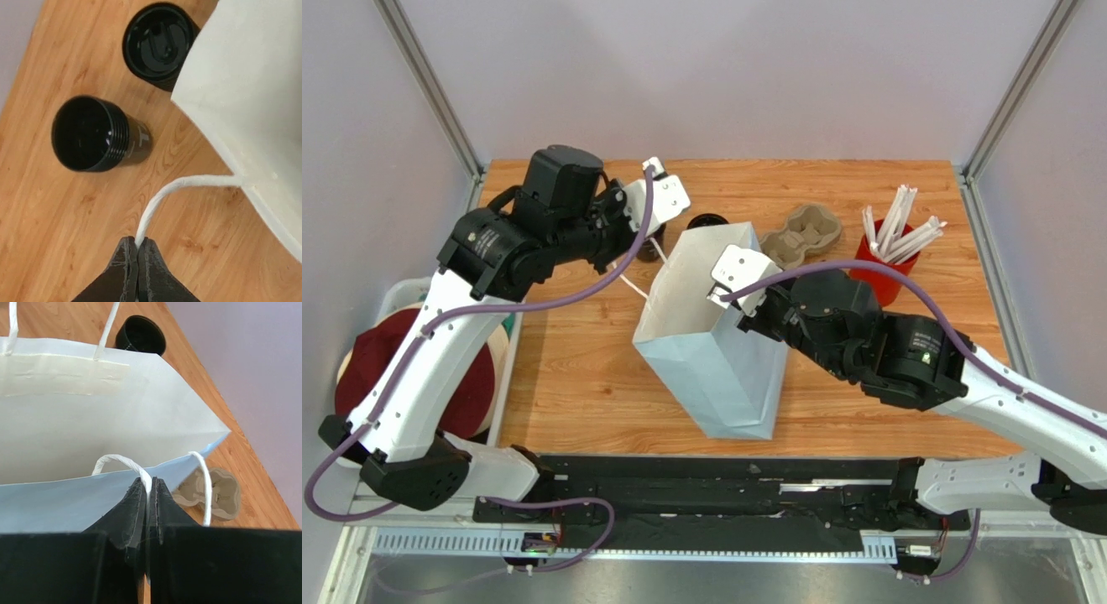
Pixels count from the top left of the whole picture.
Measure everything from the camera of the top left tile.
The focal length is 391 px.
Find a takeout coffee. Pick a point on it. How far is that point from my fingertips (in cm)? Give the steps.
Where the fingertips would meet: at (138, 247), depth: about 14.9 cm
Takeout coffee: at (160, 43), depth: about 46.5 cm
Forward = object depth - fingertip depth = 46.5 - 14.9 = 31.6 cm
Right of the fingertips: about 2.5 cm
Down from the fingertips: about -20.4 cm
Total distance = sqrt(forward^2 + right^2 + down^2) = sqrt(31.6^2 + 2.5^2 + (-20.4)^2) = 37.7 cm
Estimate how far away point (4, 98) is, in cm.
68.3
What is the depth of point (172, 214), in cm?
54.2
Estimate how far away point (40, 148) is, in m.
0.65
